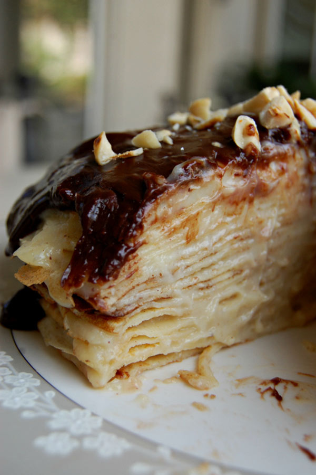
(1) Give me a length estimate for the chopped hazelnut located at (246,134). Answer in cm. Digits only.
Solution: 1.2
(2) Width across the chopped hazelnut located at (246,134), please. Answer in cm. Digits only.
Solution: 0.8
